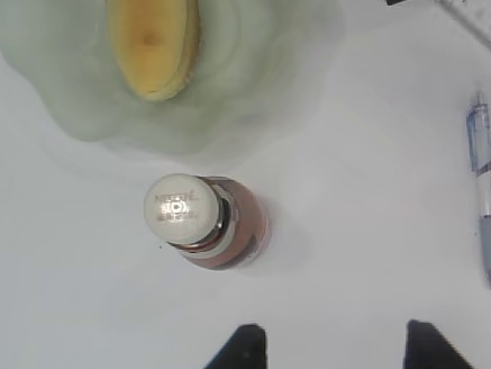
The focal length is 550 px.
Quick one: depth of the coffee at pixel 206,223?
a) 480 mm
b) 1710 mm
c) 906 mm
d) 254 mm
d
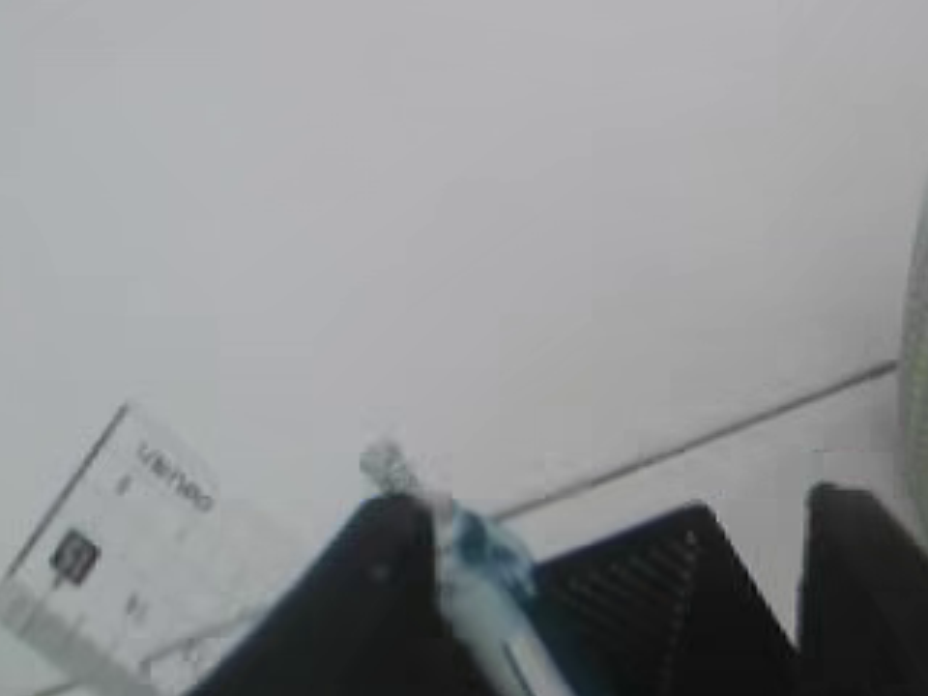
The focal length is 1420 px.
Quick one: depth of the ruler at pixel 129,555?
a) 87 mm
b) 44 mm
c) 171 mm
c
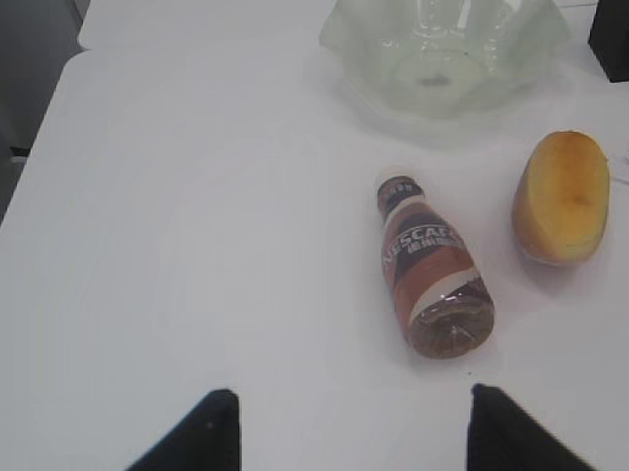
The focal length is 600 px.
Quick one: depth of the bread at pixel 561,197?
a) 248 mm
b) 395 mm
b
